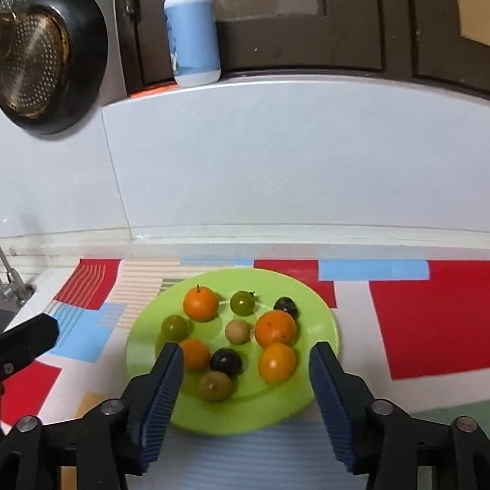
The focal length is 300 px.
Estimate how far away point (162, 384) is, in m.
0.09
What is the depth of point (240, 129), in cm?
32.4
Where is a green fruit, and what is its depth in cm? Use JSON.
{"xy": [243, 302], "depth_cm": 32.7}
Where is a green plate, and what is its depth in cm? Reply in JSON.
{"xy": [259, 405], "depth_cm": 23.7}
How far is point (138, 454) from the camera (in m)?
0.06
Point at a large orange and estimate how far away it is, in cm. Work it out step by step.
Position in the image: (275, 325)
Edges: (254, 331), (296, 325)
Size in the image = √((296 − 254)² + (331 − 325)²) = 42 px
True size ≈ 4.0 cm
Depth = focal length × true size / size in the image = 300 × 4.0 / 42 = 28.6 cm
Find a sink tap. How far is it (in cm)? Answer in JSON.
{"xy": [14, 287], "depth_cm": 40.0}
